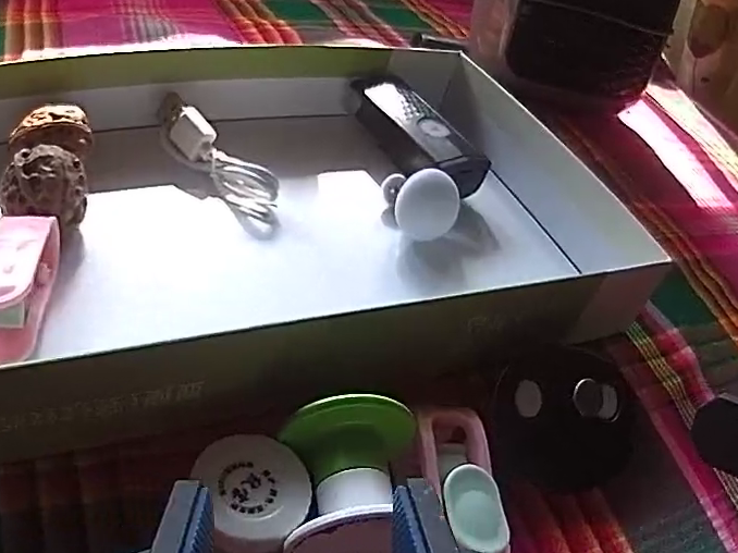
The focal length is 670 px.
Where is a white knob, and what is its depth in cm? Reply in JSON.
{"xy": [428, 210], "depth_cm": 22.9}
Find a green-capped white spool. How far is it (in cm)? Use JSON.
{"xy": [343, 482], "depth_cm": 14.2}
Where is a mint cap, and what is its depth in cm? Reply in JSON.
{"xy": [471, 493], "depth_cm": 14.8}
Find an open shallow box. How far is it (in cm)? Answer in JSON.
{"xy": [194, 406], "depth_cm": 16.1}
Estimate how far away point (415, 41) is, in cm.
38.3
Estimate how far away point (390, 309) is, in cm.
16.1
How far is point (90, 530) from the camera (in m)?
0.148
